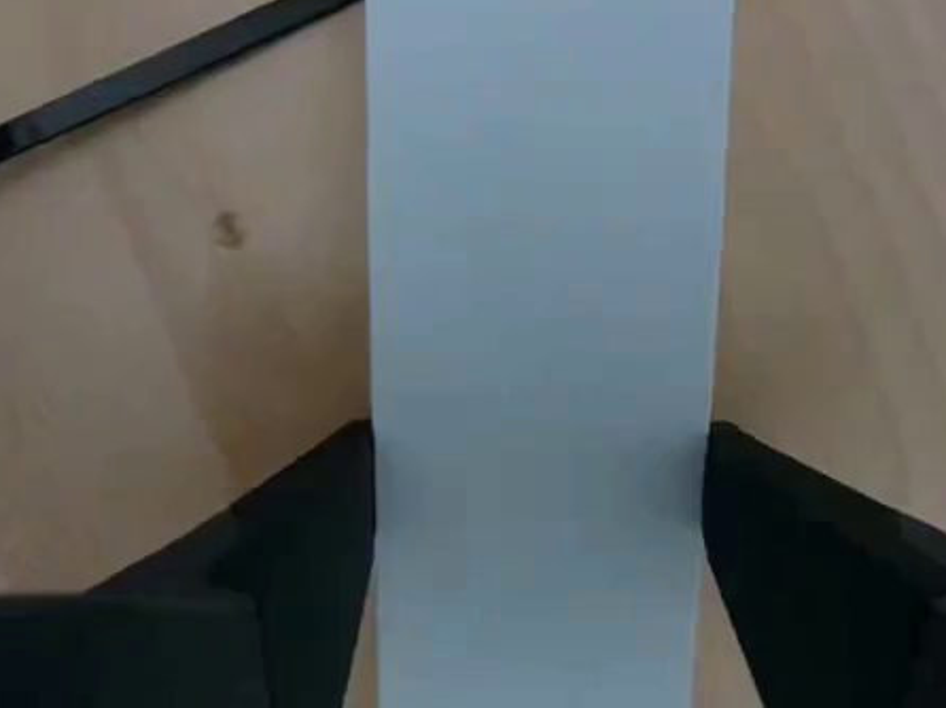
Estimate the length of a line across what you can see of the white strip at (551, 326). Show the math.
Physical size ≈ 5.1 cm
Opposite edges: (374, 326), (713, 326)
Size in pixels = 713 - 374 = 339 px
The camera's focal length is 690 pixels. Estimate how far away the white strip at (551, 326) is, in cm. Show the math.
Depth = focal length · physical size / size in pixels = 690 · 5.1 / 339 = 10.4 cm
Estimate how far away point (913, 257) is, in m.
0.110
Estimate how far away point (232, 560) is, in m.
0.062
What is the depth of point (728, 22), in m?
0.099
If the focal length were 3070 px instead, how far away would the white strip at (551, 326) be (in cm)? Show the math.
Depth = focal length · physical size / size in pixels = 3070 · 5.1 / 339 = 46.2 cm
